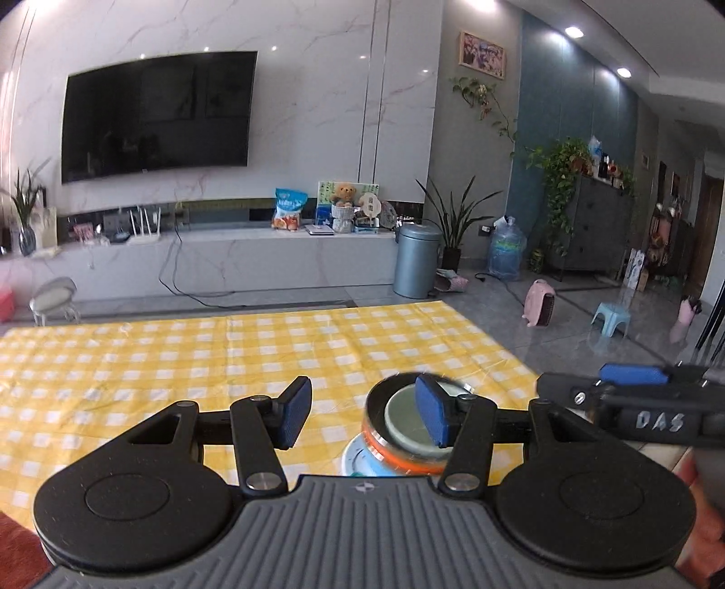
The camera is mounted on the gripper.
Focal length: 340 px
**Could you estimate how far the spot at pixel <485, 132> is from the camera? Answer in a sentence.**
It's 2.2 m away.

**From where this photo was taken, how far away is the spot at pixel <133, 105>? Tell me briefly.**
Depth: 1.3 m.

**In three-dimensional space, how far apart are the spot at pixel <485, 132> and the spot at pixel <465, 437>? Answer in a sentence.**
They're about 2.6 m apart.

